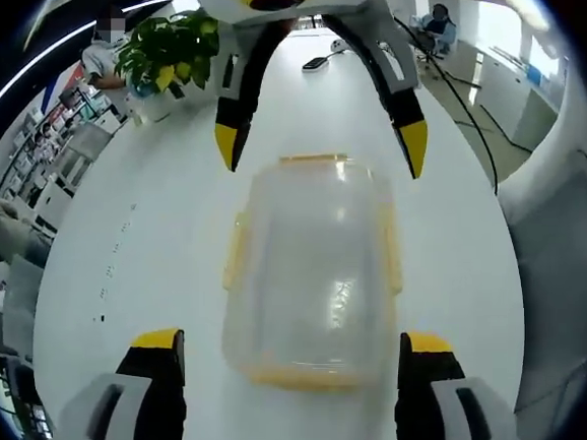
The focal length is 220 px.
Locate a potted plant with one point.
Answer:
(170, 54)

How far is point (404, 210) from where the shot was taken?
0.730 ft

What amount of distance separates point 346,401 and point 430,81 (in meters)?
2.870

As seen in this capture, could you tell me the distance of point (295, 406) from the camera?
0.450 ft

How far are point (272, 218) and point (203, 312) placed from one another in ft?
0.432

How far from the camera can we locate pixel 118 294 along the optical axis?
0.763 feet

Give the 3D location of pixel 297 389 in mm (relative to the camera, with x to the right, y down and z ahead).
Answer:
(3, 149, 147)

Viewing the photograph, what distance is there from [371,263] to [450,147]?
0.248m

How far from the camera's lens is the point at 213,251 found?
240 millimetres

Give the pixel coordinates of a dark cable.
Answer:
(467, 111)

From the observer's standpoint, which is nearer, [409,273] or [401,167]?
[409,273]

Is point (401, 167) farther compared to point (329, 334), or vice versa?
point (401, 167)

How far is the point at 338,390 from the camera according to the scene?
0.140m

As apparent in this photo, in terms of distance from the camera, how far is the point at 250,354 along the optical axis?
0.171 meters

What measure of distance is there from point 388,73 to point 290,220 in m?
0.180

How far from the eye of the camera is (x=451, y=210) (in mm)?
209

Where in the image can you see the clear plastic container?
(312,272)

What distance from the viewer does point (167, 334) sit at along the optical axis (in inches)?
3.14

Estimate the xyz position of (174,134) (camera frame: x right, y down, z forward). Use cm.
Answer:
(-29.2, -21.5, 44.2)
